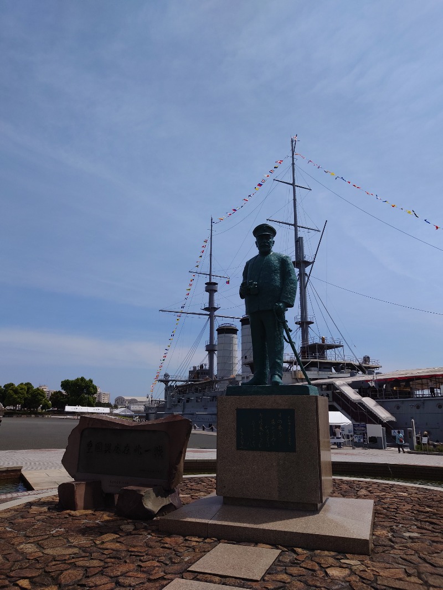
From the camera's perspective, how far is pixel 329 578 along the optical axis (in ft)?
11.3

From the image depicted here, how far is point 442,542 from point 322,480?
139 cm

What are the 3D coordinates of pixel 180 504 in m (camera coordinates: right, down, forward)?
(-0.57, 2.93, 5.67)

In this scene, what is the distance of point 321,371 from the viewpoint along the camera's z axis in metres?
38.2

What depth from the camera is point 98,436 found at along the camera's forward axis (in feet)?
20.3

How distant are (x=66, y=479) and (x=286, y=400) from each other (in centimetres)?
552

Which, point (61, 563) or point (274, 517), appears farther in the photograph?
point (274, 517)

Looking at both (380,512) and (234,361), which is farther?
(234,361)

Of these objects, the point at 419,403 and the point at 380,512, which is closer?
the point at 380,512

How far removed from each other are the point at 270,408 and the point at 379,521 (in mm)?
1936

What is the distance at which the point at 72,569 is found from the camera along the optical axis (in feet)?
11.9

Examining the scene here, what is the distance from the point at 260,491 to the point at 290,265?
3.44 meters

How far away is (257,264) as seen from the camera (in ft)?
22.0

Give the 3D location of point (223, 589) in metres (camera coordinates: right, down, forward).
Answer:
(0.02, 2.31, 3.18)

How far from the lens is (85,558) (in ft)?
12.8

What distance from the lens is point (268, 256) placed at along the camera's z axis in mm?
6684

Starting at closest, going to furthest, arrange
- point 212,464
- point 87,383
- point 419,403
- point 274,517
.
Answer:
point 274,517, point 212,464, point 419,403, point 87,383

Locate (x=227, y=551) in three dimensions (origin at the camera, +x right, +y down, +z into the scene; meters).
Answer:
(0.06, 2.54, 4.02)

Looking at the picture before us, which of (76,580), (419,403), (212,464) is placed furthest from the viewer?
(419,403)

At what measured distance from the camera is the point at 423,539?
4.48m

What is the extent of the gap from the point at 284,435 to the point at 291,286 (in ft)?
7.57

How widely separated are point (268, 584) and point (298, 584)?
25 cm

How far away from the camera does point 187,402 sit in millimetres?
48031
